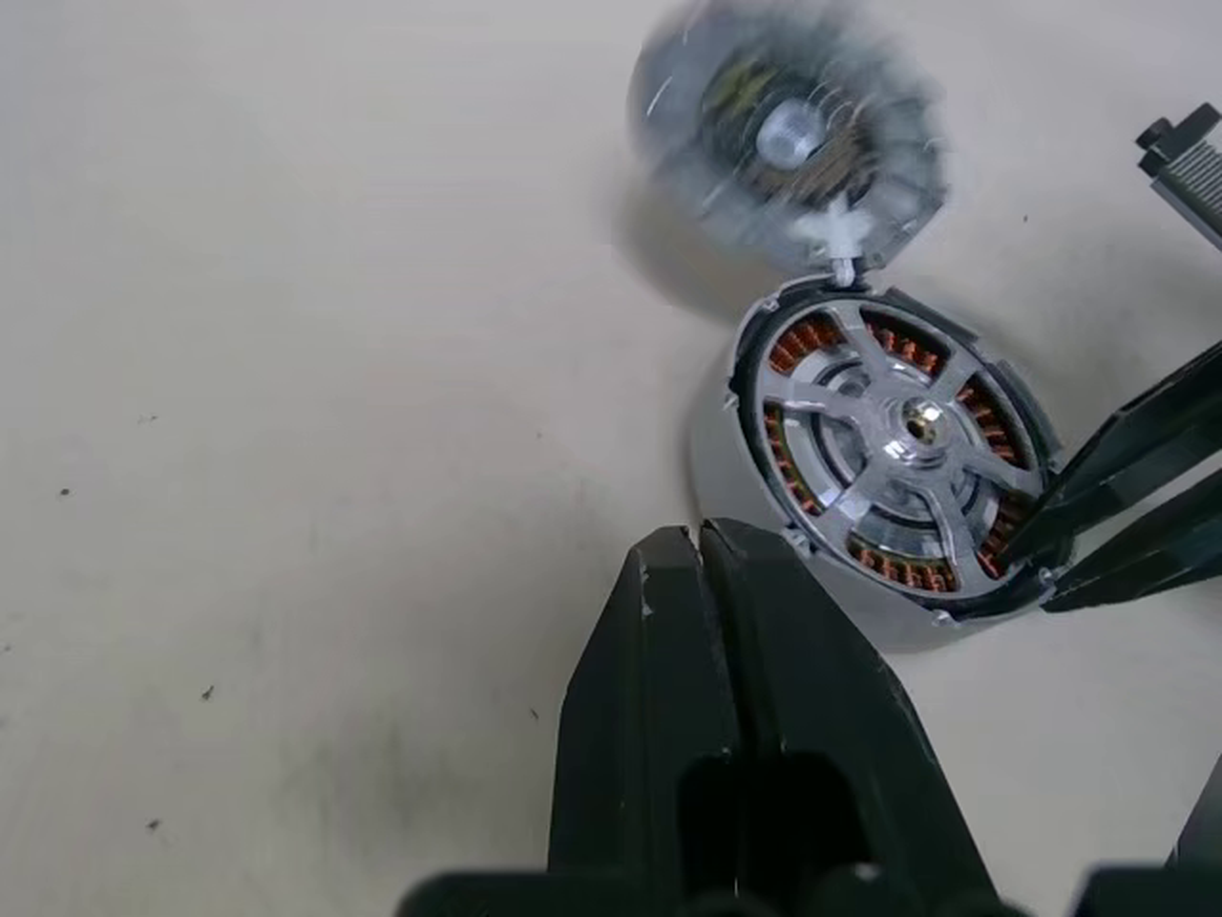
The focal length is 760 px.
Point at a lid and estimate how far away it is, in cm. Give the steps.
Position in the image: (787, 134)
Edge pixels: (699, 222), (876, 45)
Apparent size = sqrt((876 - 699)^2 + (222 - 45)^2) = 250 px
Physical size ≈ 5.9 cm
Depth = focal length * physical size / apparent size = 760 * 5.9 / 250 = 17.9 cm
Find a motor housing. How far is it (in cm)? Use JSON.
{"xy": [888, 453], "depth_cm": 16.2}
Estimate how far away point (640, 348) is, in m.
0.20
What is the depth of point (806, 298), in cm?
17.6
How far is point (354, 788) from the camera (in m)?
0.14
